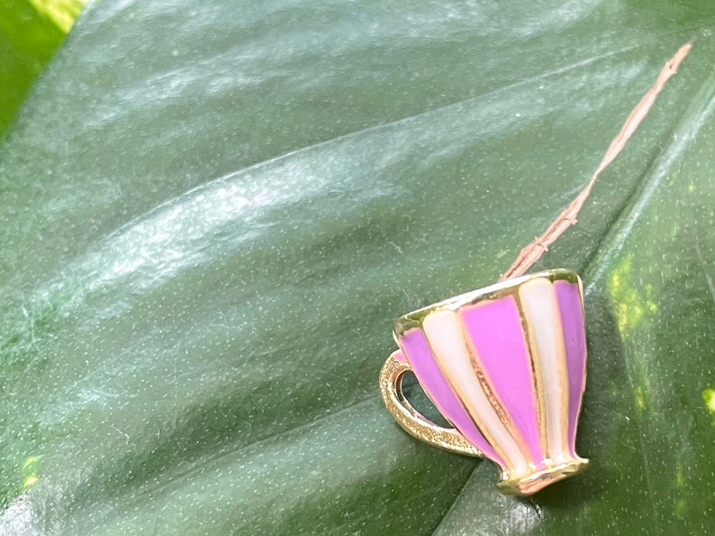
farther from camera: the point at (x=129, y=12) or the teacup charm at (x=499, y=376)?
The point at (x=129, y=12)
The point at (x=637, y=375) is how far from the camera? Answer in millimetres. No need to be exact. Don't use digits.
One hundred eighteen millimetres
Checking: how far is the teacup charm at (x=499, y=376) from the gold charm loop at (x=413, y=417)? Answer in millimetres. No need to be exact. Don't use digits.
Seven millimetres
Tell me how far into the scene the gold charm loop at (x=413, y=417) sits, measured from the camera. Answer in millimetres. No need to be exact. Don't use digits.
One hundred sixteen millimetres
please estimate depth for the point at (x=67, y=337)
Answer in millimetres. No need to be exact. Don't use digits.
One hundred nineteen millimetres
